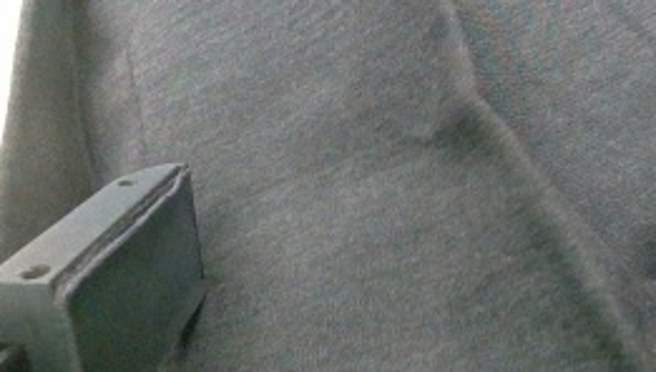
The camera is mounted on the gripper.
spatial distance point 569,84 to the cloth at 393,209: 6 cm
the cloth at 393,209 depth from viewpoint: 12 cm
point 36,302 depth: 7 cm
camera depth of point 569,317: 9 cm
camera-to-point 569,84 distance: 13 cm
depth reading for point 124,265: 8 cm
